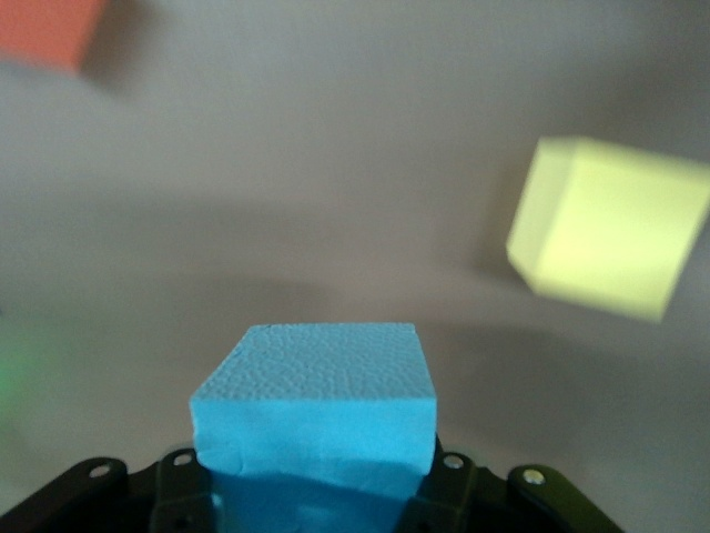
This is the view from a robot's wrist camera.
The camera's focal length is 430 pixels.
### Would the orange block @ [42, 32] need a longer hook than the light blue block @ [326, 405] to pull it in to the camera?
yes

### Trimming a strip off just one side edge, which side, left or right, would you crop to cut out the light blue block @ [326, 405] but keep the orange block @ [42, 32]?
right

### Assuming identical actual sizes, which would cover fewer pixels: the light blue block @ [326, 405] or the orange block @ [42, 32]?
the orange block

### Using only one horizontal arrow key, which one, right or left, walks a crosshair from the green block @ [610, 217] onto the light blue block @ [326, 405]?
left

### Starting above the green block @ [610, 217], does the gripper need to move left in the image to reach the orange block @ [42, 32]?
yes

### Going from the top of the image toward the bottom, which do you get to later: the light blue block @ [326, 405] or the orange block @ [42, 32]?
the light blue block

